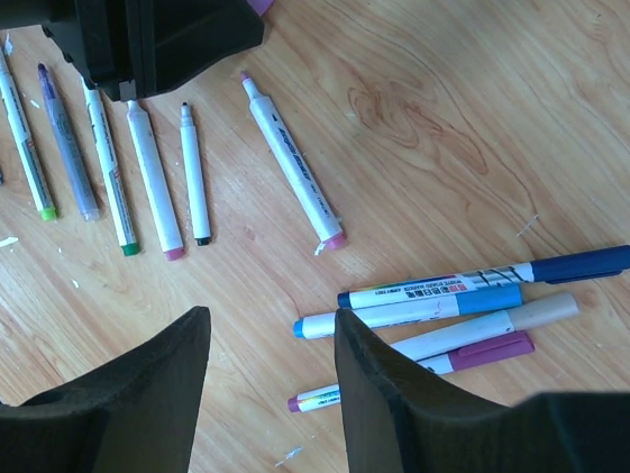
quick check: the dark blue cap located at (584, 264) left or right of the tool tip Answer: right
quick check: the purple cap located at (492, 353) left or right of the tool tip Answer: right
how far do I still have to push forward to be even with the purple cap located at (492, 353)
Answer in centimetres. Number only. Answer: 2.8
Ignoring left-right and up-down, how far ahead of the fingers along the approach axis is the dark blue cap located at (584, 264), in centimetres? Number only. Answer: 5.1
